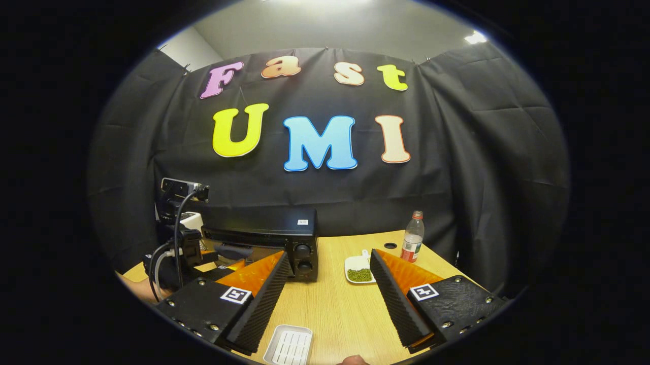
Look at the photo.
A string stretched from the surface at (294, 108) to the surface at (336, 70) would measure 0.377 m.
Along the camera's viewing axis, the surface at (336, 70) is 0.708 m out.
The depth offset of the surface at (328, 82) relative to the surface at (326, 281) is 0.320 m.
The surface at (408, 147) is at a depth of 0.744 m.
The z-distance from the camera to the surface at (415, 120) is 0.749 m.
